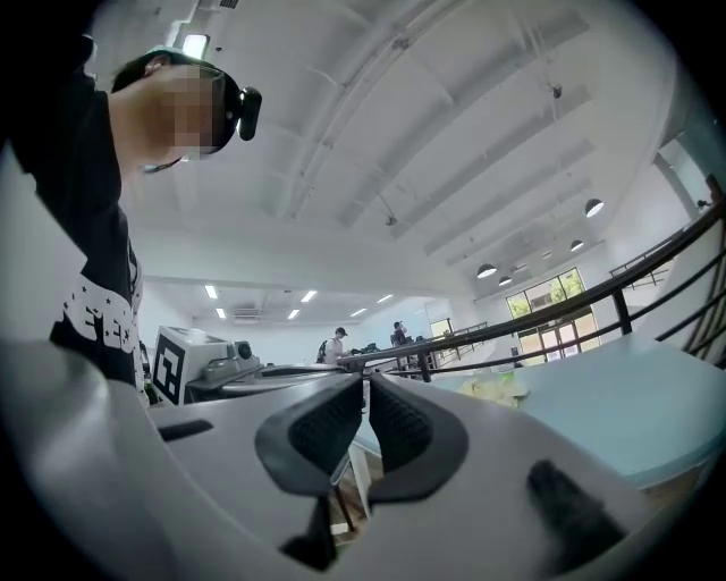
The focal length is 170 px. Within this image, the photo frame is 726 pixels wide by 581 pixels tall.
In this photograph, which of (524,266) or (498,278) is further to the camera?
(498,278)

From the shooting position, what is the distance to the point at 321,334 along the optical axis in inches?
237.35

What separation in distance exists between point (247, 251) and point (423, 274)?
434.9cm

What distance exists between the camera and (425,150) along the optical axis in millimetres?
2277

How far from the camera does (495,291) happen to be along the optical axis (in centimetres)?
571.0

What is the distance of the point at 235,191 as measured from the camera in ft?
6.528

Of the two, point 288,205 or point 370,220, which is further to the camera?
point 370,220

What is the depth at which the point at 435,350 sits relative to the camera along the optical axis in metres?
1.295

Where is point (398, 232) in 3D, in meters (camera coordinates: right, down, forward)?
(0.762, -1.513, 4.292)

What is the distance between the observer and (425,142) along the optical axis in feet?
6.537

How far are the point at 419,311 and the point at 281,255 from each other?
4753 mm

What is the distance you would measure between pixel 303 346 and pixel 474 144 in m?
7.001

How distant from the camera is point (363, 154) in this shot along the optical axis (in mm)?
2230

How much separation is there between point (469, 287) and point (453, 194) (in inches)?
178.39

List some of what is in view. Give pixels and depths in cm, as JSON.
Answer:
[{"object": "clothes", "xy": [500, 390], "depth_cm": 46.0}]

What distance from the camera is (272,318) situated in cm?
527.2

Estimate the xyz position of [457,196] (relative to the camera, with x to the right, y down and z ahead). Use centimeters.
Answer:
(201.3, -213.2, 338.2)

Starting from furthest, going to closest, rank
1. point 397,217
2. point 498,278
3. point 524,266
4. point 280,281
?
1. point 498,278
2. point 524,266
3. point 397,217
4. point 280,281
